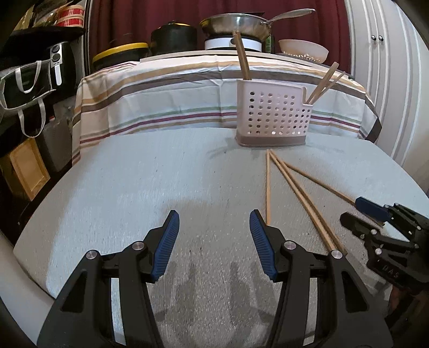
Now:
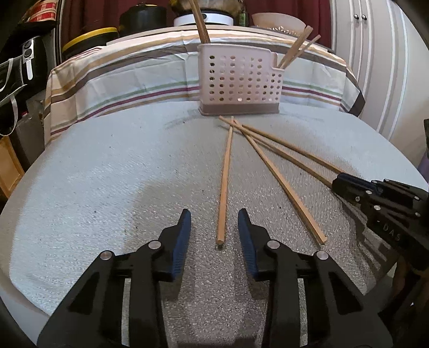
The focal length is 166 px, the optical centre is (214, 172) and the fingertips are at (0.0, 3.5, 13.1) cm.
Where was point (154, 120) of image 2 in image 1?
[196, 147]
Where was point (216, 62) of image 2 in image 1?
[255, 98]
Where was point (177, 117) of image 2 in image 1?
[217, 145]
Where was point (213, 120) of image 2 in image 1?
[250, 152]
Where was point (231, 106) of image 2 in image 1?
[265, 139]
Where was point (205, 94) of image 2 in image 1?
[244, 126]
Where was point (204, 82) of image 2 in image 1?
[243, 115]
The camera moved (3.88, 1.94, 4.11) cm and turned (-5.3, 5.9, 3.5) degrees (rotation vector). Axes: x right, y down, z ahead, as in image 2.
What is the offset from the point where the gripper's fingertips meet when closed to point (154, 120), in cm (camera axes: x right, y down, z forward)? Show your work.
Same point in image 1: (196, 147)
Lens distortion: too large to triangulate
Estimated depth ≈ 30.0 cm
Right of the camera ≈ -11.8 cm
Down from the camera ≈ -10.3 cm
Offset = (right, down, depth) − fingertips = (-11.8, -10.3, 30.0) − (0.0, 3.5, 13.1) = (-11.8, -13.8, 16.9) cm
Would closing now pinch that exact spot? no
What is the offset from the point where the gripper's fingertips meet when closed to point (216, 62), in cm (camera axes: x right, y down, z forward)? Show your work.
Same point in image 1: (255, 98)
Lens distortion: too large to triangulate
Estimated depth ≈ 25.3 cm
Right of the camera ≈ 0.4 cm
Down from the camera ≈ -20.1 cm
Offset = (right, down, depth) − fingertips = (0.4, -20.1, 25.3) − (0.0, 3.5, 13.1) = (0.4, -23.6, 12.2) cm
Would closing now pinch that exact spot? no
